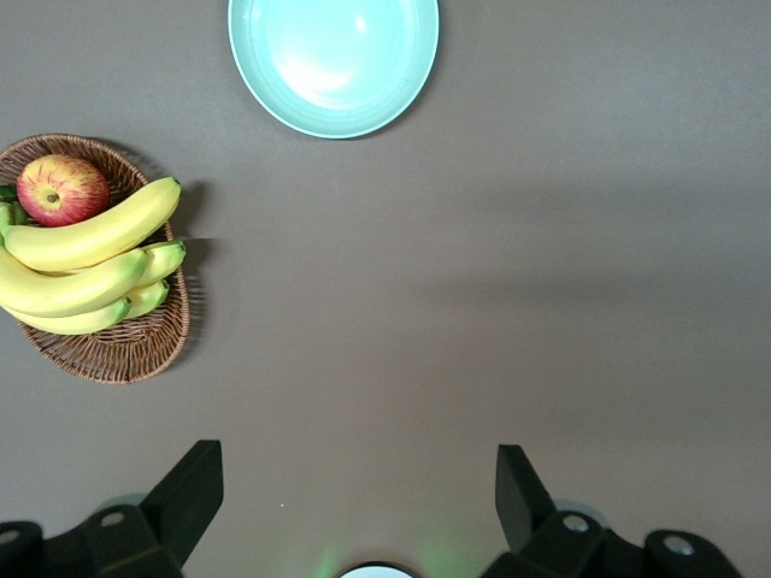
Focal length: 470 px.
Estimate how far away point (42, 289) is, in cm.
43.7
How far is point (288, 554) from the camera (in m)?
0.661
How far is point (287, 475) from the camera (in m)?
0.618
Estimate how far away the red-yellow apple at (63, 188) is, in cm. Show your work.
True size ≈ 6.6 cm
Opposite edges: (63, 154), (63, 224)
Apparent size = 224 − 154 = 70 px
Distance = focal length × true size / apparent size = 470 × 6.6 / 70 = 44.3 cm
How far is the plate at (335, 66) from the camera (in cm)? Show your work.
True size ≈ 18.4 cm
Opposite edges: (239, 69), (430, 69)
Apparent size = 430 − 239 = 191 px
Distance = focal length × true size / apparent size = 470 × 18.4 / 191 = 45.3 cm
